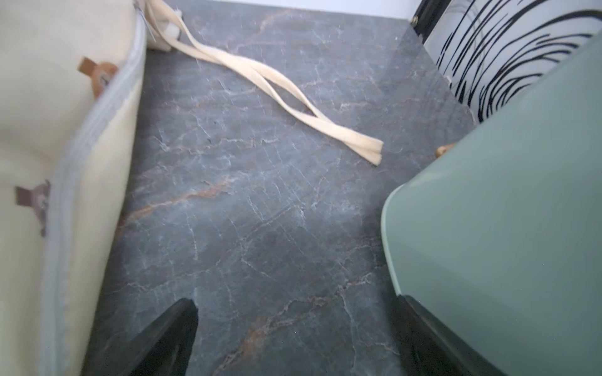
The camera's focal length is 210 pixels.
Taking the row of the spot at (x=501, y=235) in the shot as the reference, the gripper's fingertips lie below it.
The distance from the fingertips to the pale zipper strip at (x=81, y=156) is 0.142 meters.
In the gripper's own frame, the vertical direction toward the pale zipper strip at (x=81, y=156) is up.
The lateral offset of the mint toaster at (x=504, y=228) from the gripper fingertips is 0.077 meters to the right.
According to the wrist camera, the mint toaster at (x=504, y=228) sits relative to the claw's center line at 0.040 meters up.
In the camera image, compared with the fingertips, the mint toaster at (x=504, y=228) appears higher.
